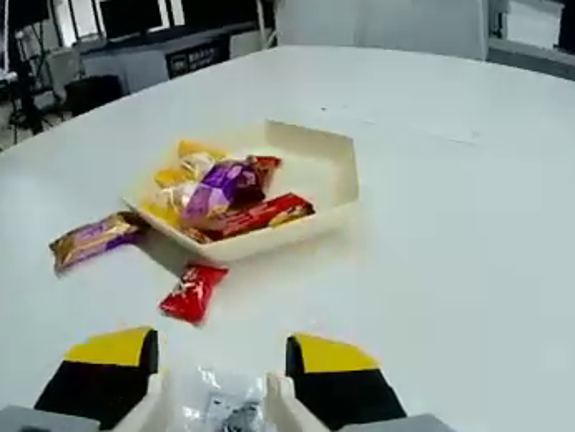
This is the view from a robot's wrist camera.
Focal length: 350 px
### Say whether the brown-gold snack bar located at 97,240 sits closer to the lens than the red wrapped snack located at 195,291 does. (yes/no)
No.

### Taking depth into account, what's the distance between the brown-gold snack bar located at 97,240 and the red wrapped snack located at 195,291 in mm? Digits only.
107

### I'd like to know the distance between the shallow beige tray located at 329,158 and the point at 208,47. Give it in mm. Digits only.
2253

